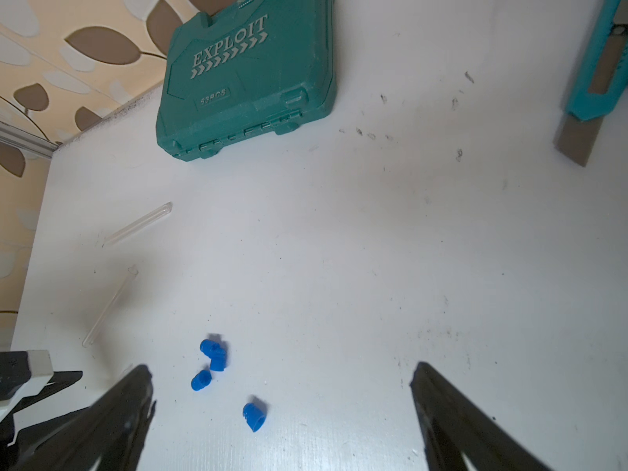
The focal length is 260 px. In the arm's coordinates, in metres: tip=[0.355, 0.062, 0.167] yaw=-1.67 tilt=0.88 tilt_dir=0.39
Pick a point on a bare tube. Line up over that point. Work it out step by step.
Bare tube: pixel (132, 273)
Spot straight below the gripper: (367, 343)
Offset right in the image ≈ -0.353 m
Offset up in the image ≈ 0.076 m
Image right, in the arm's axes = (cos(yaw), sin(yaw)) = (cos(-1.67), sin(-1.67)) = (-0.099, -0.995)
Image up, in the arm's axes = (-sin(yaw), cos(yaw)) = (0.995, -0.099)
Move = offset right * image right + offset up * image up = -0.353 * (-0.099, -0.995) + 0.076 * (0.995, -0.099) = (0.111, 0.344) m
Target = tip + move = (0.355, 0.062) + (0.111, 0.344) = (0.466, 0.406) m
Distance to move = sqrt(0.111^2 + 0.344^2) = 0.361 m
Already lined up (within 0.02 m)? 0.361 >= 0.02, so no
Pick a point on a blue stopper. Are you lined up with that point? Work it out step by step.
Blue stopper: pixel (255, 417)
Spot straight below the gripper: (367, 343)
Offset right in the image ≈ -0.112 m
Offset up in the image ≈ -0.069 m
Image right, in the arm's axes = (cos(yaw), sin(yaw)) = (cos(-1.67), sin(-1.67)) = (-0.099, -0.995)
Image up, in the arm's axes = (-sin(yaw), cos(yaw)) = (0.995, -0.099)
Move = offset right * image right + offset up * image up = -0.112 * (-0.099, -0.995) + (-0.069) * (0.995, -0.099) = (-0.058, 0.118) m
Target = tip + move = (0.355, 0.062) + (-0.058, 0.118) = (0.297, 0.180) m
Distance to move = sqrt((-0.058)^2 + 0.118^2) = 0.131 m
Lined up (within 0.02 m)? 0.131 >= 0.02, so no
